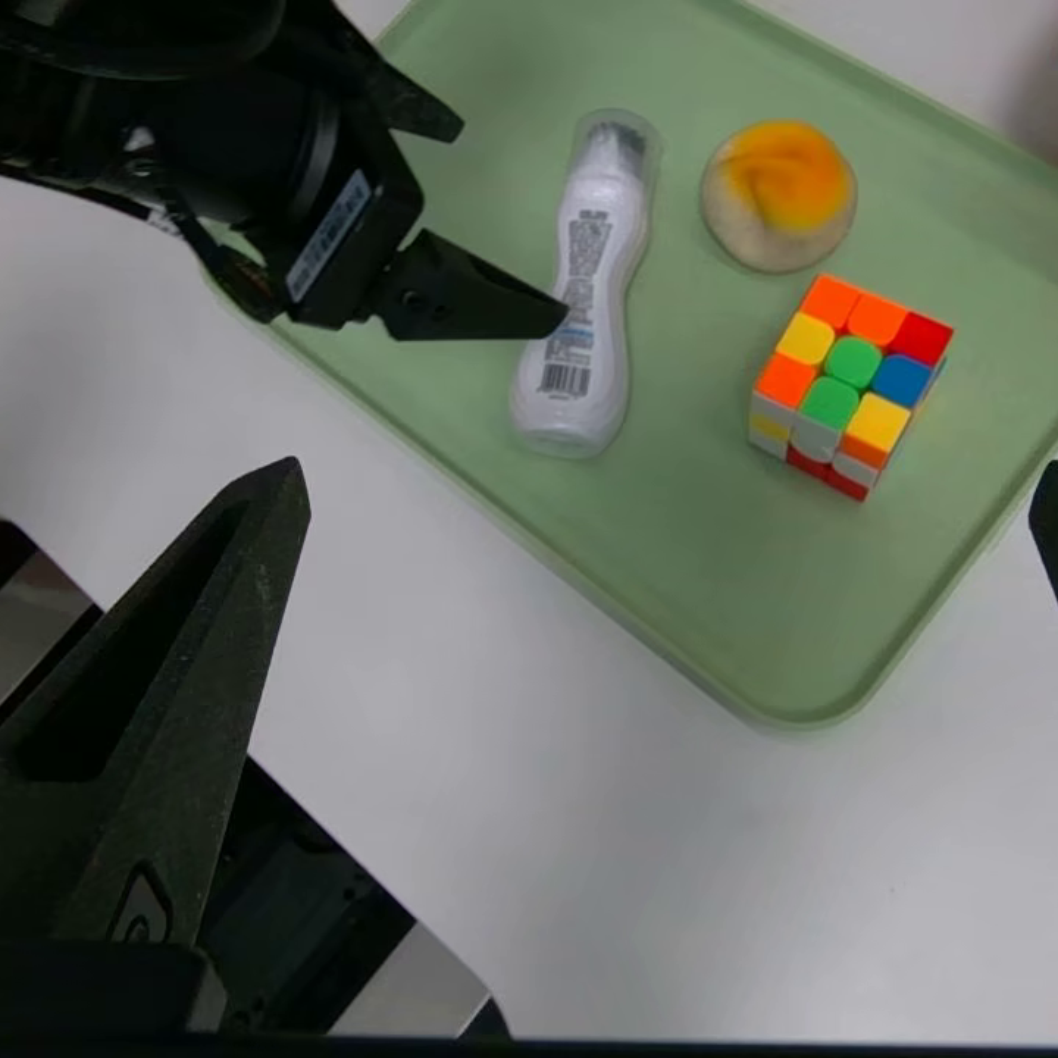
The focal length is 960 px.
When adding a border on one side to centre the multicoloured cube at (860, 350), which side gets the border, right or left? right
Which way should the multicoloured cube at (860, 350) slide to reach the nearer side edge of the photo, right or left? right
